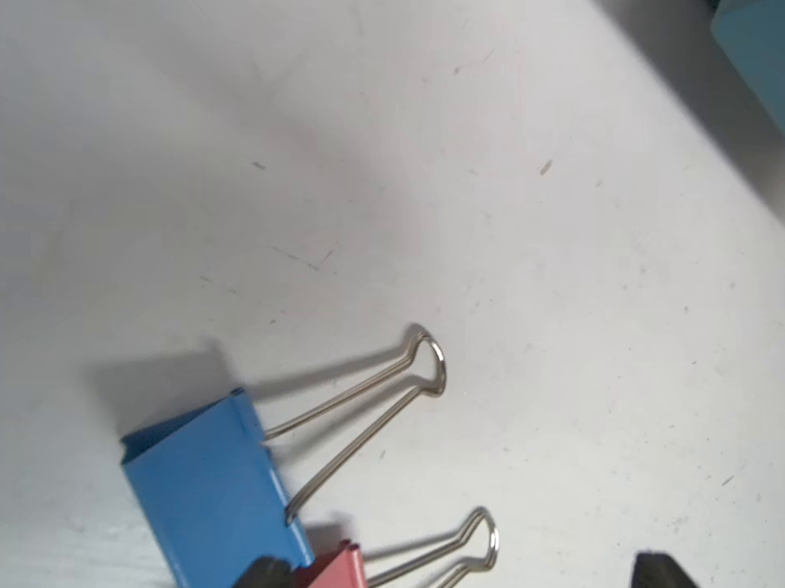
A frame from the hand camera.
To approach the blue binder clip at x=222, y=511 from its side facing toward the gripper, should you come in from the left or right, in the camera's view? right
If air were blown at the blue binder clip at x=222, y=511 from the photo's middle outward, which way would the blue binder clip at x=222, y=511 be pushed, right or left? left
